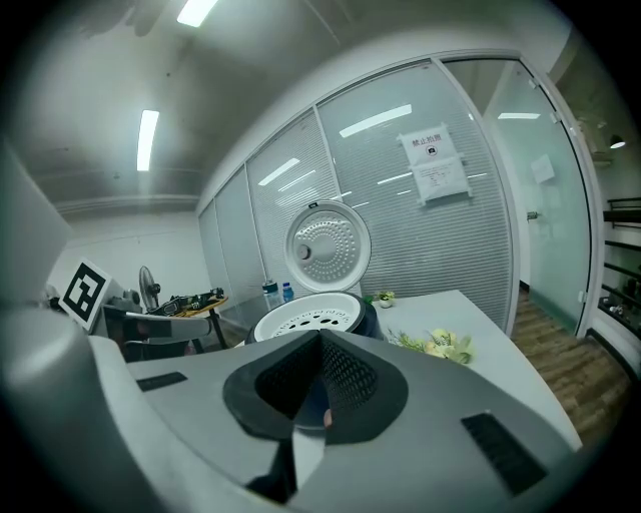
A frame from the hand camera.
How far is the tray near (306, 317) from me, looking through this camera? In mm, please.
~369 mm

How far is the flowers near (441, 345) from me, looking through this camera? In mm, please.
~267 mm

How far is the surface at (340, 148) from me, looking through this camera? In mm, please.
~1016 mm

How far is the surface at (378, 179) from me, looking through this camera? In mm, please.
~926 mm

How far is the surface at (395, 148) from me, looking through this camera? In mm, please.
~819 mm

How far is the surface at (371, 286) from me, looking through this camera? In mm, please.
~1071 mm

